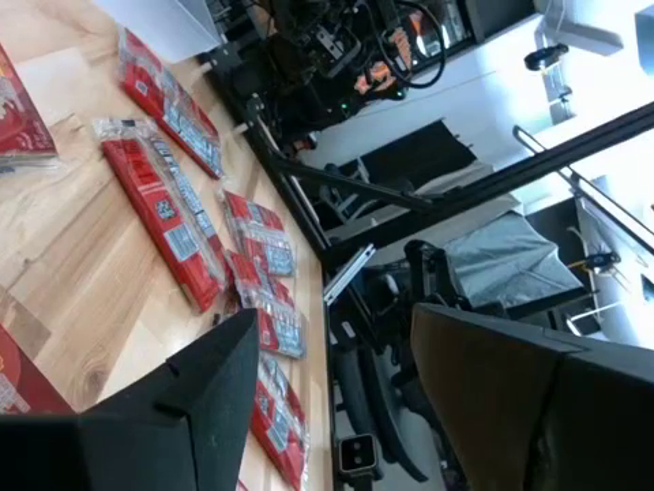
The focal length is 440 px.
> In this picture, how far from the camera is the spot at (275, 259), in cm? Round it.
Approximately 63cm.
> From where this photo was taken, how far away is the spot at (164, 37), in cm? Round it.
Roughly 54cm from the viewpoint.
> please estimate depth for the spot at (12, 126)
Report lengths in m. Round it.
Maybe 0.25m.
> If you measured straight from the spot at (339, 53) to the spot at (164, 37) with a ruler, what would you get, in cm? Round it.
approx 26cm
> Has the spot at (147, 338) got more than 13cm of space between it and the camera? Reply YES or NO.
YES
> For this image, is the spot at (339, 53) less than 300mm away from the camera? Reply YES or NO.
NO
